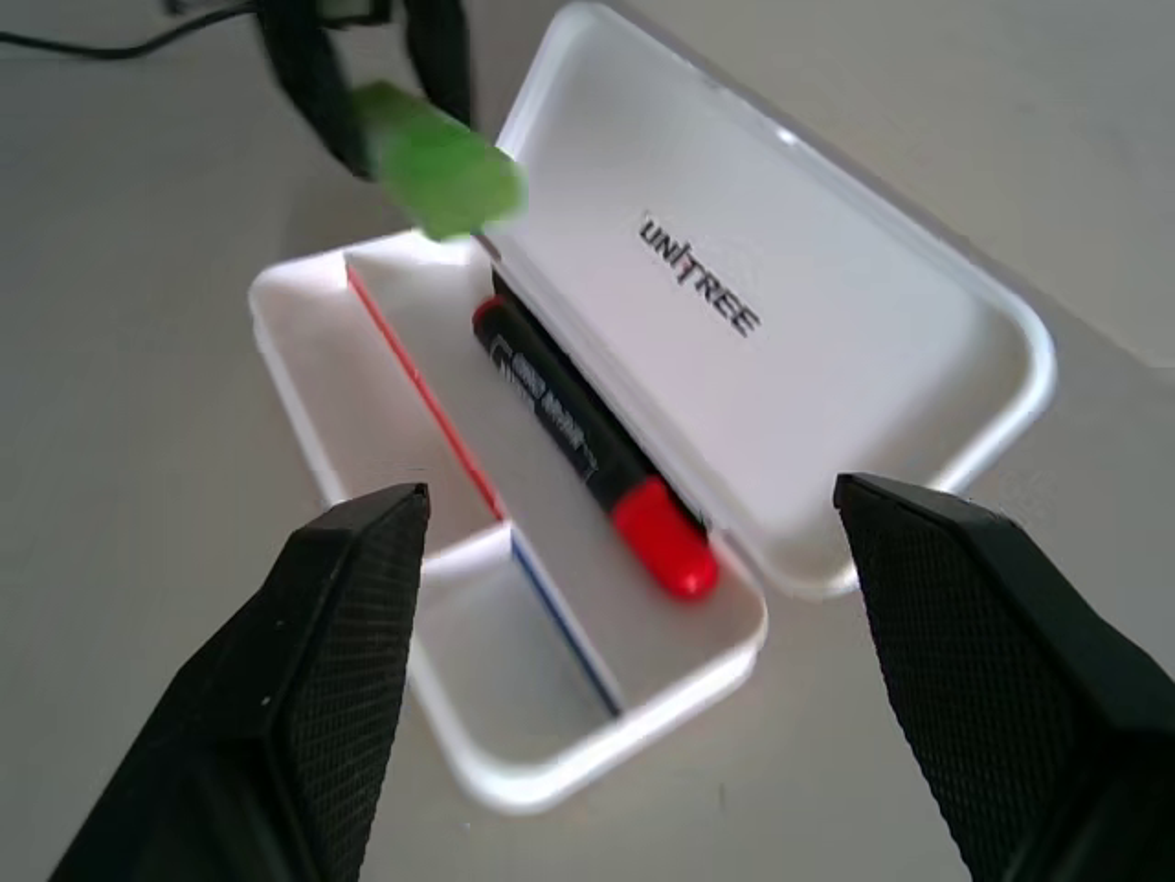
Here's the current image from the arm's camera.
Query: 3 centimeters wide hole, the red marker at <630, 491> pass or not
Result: Yes.
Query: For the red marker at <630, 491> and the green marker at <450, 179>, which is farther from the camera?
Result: The red marker.
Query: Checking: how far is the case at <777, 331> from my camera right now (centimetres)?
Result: 19.9 centimeters.
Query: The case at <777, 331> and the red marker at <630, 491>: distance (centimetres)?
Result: 6.1 centimeters.
